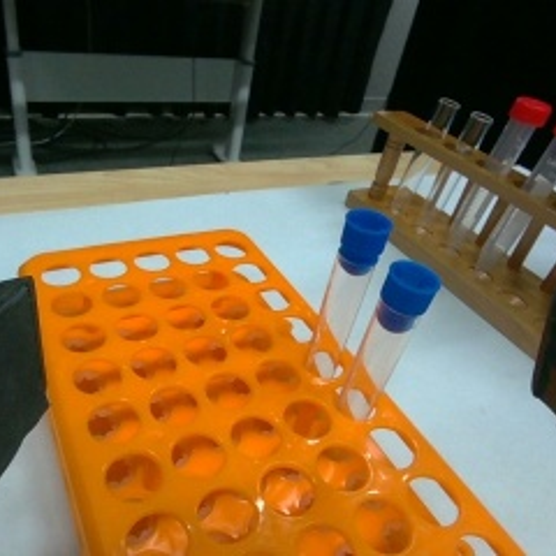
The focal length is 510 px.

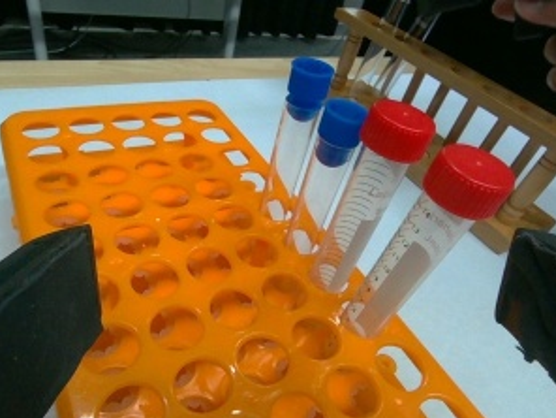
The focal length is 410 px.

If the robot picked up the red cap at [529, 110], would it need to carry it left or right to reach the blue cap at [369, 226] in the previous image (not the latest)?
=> left
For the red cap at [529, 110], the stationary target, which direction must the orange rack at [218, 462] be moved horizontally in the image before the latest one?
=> right
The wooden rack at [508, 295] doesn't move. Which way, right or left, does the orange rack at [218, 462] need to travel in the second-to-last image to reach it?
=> right
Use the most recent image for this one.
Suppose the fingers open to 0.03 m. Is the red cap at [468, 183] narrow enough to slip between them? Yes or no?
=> yes
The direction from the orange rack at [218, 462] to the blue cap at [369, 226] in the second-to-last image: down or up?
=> up
